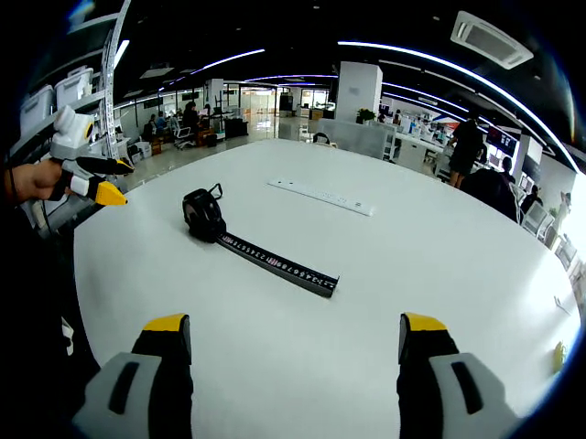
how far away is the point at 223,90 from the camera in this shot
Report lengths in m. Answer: Estimated at 4.600 m.
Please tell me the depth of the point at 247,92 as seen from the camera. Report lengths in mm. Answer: The depth is 4797 mm.
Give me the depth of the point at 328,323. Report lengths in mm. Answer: Somewhere near 221 mm.
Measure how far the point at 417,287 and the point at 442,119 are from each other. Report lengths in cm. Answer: Looks like 669.5 cm.
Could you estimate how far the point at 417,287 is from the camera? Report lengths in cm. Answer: Somewhere near 26.4 cm.
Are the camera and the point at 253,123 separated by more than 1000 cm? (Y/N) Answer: N
